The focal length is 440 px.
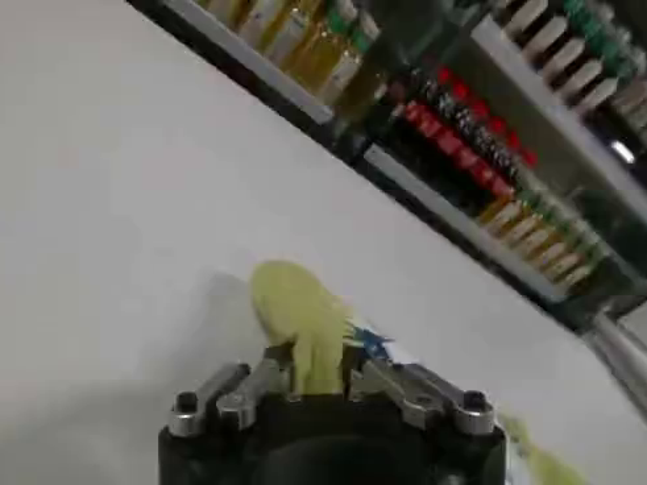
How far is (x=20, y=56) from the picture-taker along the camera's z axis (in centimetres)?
24.9

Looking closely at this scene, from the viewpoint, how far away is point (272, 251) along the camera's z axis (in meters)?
0.307

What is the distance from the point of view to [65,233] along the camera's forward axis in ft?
0.622

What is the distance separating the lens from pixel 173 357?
0.189m

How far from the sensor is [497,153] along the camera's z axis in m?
1.176

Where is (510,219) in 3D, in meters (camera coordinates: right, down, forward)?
(0.532, -0.066, 1.290)

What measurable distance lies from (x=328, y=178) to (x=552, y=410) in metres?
0.353

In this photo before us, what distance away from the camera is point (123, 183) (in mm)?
241

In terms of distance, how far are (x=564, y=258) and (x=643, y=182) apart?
0.297 meters

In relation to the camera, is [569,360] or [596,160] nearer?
[569,360]

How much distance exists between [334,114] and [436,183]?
1.190ft

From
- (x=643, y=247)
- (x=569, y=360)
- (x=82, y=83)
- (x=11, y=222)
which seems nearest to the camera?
(x=11, y=222)

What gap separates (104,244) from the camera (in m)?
0.203

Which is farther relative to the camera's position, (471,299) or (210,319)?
(471,299)

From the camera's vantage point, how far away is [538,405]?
1.547 feet

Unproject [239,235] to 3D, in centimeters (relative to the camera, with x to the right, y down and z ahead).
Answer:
(-5.7, -0.5, 29.0)

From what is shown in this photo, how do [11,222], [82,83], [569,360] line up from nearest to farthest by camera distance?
[11,222] → [82,83] → [569,360]

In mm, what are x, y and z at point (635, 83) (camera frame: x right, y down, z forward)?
(769, -393, 1138)

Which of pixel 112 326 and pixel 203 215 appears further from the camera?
pixel 203 215

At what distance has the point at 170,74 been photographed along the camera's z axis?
1.255ft

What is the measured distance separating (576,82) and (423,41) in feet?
1.581

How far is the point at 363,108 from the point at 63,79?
0.754 m

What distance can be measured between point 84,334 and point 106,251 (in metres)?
0.049
